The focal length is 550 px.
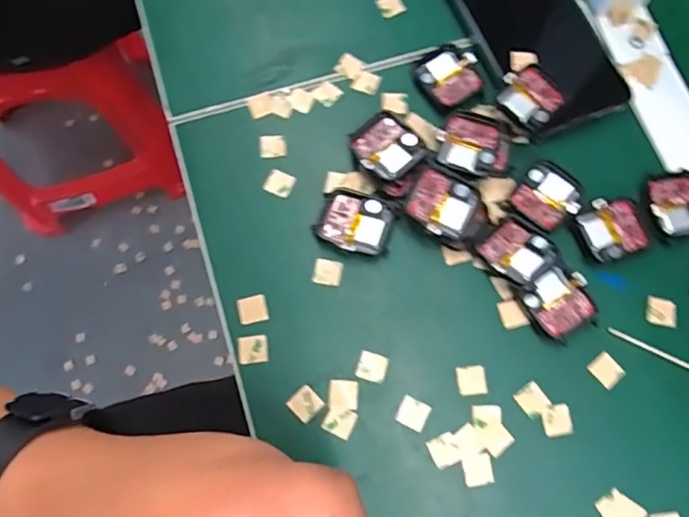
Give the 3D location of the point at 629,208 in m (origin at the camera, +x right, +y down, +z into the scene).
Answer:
(0.178, -0.031, 0.333)

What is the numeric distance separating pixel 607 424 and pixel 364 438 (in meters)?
0.138

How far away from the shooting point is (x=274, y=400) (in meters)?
0.317

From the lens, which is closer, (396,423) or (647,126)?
(396,423)

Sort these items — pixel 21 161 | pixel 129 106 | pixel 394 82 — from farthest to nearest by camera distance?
pixel 21 161 > pixel 129 106 > pixel 394 82

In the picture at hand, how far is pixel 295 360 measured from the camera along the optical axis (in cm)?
32.2

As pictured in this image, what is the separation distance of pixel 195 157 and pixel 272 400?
0.163 m

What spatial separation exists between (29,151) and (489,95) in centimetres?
112.9

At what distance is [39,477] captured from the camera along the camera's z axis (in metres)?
0.228

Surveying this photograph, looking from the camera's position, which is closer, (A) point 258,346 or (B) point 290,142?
(A) point 258,346

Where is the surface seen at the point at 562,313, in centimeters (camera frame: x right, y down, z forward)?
(12.7, 3.2, 31.4)

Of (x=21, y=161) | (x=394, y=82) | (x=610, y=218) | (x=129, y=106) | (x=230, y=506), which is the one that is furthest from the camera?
(x=21, y=161)

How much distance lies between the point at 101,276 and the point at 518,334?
0.941m

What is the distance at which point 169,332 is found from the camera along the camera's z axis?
1.057 metres

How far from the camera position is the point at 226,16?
1.355 feet

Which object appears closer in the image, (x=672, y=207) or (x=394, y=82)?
(x=672, y=207)

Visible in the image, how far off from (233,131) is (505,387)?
0.235m

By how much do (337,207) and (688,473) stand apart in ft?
0.824

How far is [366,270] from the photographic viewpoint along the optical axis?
0.337m

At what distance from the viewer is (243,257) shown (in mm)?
345

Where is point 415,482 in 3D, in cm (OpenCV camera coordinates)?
(3.9, 12.3, 30.2)

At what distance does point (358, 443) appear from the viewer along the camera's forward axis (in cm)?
30.9

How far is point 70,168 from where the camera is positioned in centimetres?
124.3
